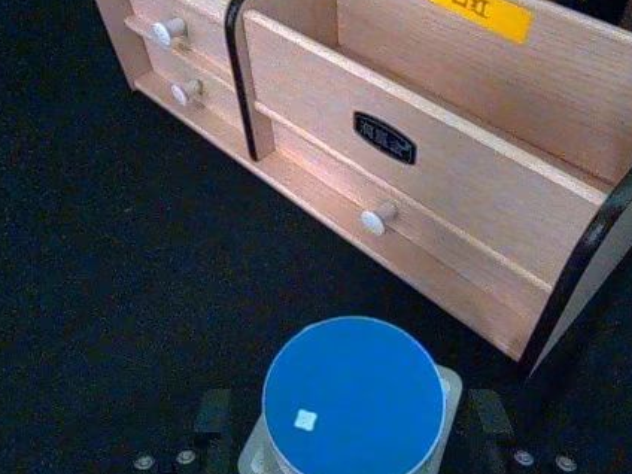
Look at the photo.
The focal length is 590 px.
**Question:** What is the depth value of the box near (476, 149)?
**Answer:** 18.8 cm

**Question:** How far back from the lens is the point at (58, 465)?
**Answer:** 22.2 cm

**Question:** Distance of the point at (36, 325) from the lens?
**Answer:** 25.9 cm

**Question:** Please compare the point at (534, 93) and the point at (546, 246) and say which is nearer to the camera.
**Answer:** the point at (546, 246)

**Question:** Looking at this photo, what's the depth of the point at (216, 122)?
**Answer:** 32.3 cm

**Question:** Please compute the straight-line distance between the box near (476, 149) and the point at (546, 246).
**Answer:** 4.0 cm

